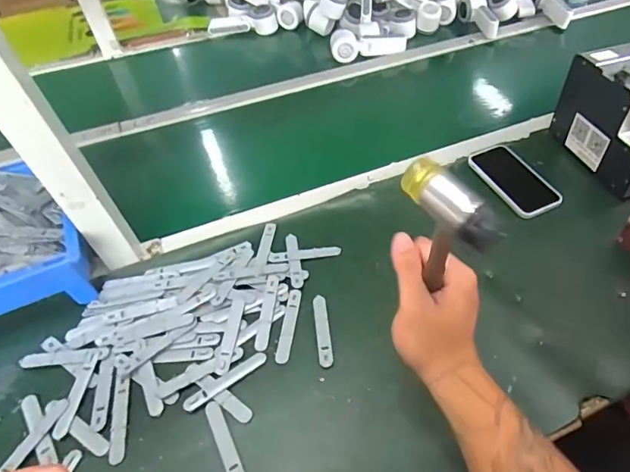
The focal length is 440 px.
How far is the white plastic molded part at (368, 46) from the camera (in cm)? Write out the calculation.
Edges: (329, 46), (406, 46)
Actual size parallel to the image plane ≈ 17.1 cm
Size in pixels = 406 - 329 = 77 px
Distance = focal length * actual size / size in pixels = 440 * 17.1 / 77 = 97.7 cm
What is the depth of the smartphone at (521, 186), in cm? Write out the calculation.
Edges: (484, 150), (546, 211)
Actual size parallel to the image plane ≈ 13.4 cm
Size in pixels = sqrt((546 - 484)^2 + (211 - 150)^2) = 87 px
Distance = focal length * actual size / size in pixels = 440 * 13.4 / 87 = 67.8 cm
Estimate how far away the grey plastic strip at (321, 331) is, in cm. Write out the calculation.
Edges: (319, 294), (327, 368)
Actual size parallel to the image plane ≈ 8.7 cm
Size in pixels = sqrt((327 - 319)^2 + (368 - 294)^2) = 74 px
Distance = focal length * actual size / size in pixels = 440 * 8.7 / 74 = 51.7 cm
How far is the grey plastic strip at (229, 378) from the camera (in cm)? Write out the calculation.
Edges: (183, 409), (265, 354)
Actual size parallel to the image plane ≈ 10.8 cm
Size in pixels = sqrt((265 - 183)^2 + (409 - 354)^2) = 99 px
Distance = focal length * actual size / size in pixels = 440 * 10.8 / 99 = 48.0 cm
